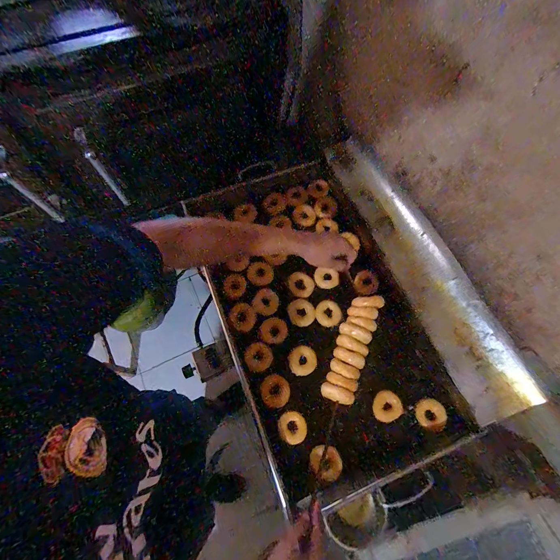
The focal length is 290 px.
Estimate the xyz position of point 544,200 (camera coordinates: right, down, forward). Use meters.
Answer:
(0.597, -0.179, 0.652)

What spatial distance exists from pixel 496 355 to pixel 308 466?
508 millimetres

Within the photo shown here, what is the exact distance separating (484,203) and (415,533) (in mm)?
747

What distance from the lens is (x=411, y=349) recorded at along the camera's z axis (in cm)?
76.7

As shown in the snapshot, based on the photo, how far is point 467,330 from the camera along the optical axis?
0.713m

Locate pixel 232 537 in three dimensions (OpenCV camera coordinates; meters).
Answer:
(-0.092, 0.494, 0.556)

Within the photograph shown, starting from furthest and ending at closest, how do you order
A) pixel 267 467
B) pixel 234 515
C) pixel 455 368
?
pixel 455 368 → pixel 267 467 → pixel 234 515

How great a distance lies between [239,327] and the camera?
814mm

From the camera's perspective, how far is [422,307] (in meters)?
0.761

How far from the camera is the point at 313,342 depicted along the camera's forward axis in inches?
31.52

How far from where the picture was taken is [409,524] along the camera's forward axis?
0.614 m

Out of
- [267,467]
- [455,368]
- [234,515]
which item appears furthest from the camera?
[455,368]

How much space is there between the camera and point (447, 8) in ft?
1.627

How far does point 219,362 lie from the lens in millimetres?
925

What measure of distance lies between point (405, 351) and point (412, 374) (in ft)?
0.194

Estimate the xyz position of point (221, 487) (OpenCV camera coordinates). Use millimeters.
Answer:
(-126, 444, 620)

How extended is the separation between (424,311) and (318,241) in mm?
347

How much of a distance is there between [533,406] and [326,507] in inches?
19.56

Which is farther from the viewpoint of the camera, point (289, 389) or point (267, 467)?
point (289, 389)

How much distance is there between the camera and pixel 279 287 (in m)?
0.846

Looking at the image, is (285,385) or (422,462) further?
(285,385)

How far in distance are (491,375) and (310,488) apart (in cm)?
49.1

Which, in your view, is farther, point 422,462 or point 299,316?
point 299,316
